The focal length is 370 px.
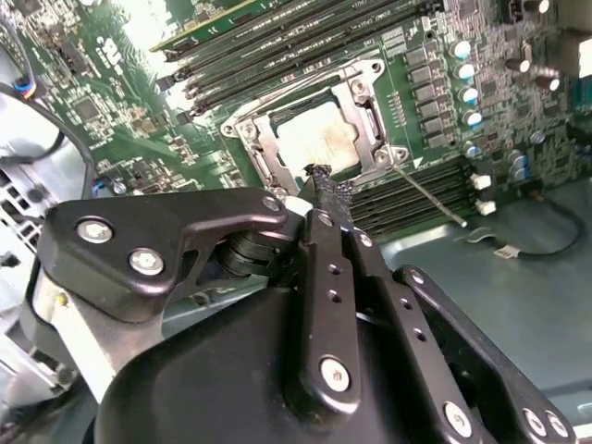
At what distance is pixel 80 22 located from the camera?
7.74 inches

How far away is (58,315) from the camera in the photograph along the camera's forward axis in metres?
0.072

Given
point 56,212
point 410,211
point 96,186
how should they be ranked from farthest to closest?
point 410,211 → point 96,186 → point 56,212

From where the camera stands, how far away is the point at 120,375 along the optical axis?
0.055 metres

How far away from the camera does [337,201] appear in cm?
14.4

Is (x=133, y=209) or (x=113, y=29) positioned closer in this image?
(x=133, y=209)

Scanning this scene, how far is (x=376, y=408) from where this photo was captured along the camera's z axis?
0.068m

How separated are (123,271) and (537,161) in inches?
10.07

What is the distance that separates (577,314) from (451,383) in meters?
0.145

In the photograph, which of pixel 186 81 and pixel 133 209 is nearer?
pixel 133 209

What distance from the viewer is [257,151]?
227 millimetres

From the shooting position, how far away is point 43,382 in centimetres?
23.1

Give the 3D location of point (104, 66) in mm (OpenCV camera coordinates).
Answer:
(-109, -88, 208)

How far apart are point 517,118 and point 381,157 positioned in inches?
3.31

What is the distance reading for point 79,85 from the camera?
214 mm

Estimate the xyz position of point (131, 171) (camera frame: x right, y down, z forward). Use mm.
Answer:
(-107, -32, 241)

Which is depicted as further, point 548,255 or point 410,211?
point 410,211

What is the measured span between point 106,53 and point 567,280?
278mm

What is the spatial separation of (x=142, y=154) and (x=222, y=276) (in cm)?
16.2

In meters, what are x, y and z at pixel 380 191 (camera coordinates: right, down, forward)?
(0.057, -0.019, 0.244)

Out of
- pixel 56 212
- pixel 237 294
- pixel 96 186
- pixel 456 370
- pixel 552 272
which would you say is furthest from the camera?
pixel 237 294

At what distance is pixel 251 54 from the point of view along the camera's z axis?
7.88 inches

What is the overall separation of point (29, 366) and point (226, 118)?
7.69 inches
